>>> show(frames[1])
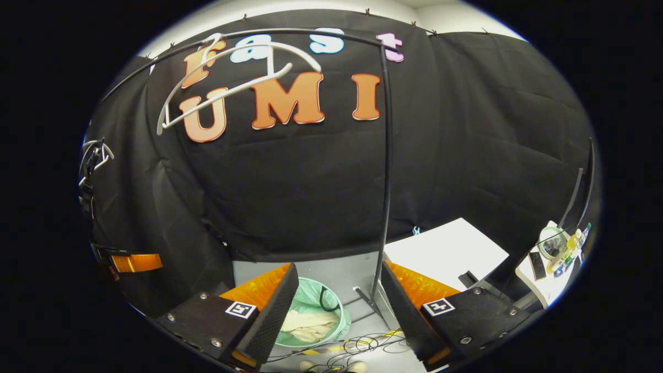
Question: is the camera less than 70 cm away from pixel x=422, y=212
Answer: no

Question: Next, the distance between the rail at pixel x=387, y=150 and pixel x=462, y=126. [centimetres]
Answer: Approximately 86.9 cm.

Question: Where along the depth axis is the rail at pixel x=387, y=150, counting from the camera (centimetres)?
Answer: It's 44.7 cm away.

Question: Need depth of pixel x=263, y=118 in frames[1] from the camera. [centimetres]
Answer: Depth: 81.2 cm.

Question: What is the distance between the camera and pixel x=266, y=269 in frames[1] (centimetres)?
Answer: That's 120.2 cm.

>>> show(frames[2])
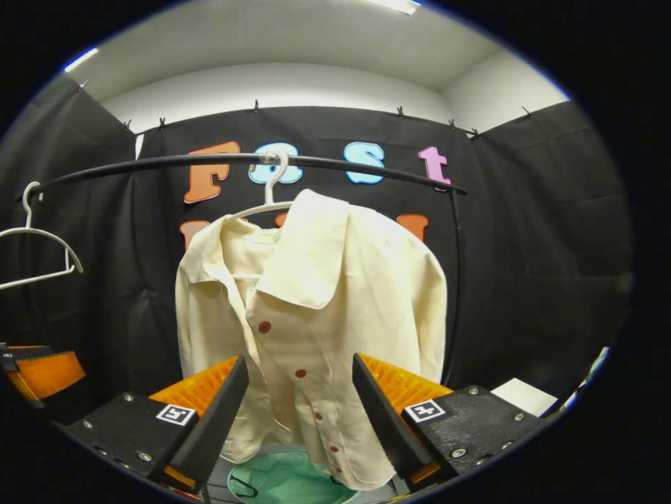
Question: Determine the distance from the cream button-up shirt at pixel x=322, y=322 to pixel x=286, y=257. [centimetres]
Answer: About 9.6 cm apart.

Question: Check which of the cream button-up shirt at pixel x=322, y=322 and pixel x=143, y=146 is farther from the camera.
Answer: Pixel x=143, y=146 is more distant.

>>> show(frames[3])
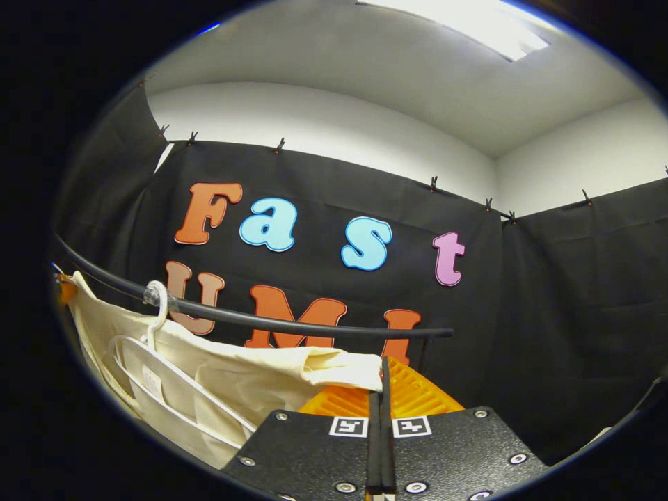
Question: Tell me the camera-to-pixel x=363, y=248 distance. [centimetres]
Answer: That's 92.8 cm.

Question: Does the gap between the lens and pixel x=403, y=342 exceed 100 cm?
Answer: no

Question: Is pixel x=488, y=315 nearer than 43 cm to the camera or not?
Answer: no

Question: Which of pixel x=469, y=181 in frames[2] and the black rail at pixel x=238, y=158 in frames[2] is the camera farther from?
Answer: Pixel x=469, y=181 in frames[2], it's more distant.

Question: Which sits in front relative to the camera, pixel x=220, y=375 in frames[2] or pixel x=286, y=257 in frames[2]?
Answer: Pixel x=220, y=375 in frames[2] is the nearer one.

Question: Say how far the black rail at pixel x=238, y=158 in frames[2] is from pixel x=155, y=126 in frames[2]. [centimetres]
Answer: They're about 129.7 cm apart.

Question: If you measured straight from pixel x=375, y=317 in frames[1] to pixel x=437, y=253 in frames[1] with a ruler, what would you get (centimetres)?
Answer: About 67.4 cm apart.

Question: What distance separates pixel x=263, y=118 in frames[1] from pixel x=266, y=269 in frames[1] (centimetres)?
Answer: About 122.9 cm.

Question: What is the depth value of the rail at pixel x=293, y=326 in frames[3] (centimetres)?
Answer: Approximately 26.8 cm.

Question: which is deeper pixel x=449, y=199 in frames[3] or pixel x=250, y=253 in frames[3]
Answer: Pixel x=449, y=199 in frames[3] is farther.

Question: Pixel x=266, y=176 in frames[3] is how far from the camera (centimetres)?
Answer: Maybe 96.4 cm.

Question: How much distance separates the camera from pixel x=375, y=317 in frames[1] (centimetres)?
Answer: 79.0 cm, roughly.

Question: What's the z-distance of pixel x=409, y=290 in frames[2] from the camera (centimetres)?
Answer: The depth is 21.3 cm.

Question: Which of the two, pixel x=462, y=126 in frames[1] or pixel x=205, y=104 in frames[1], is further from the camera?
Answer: Pixel x=462, y=126 in frames[1] is the farther one.

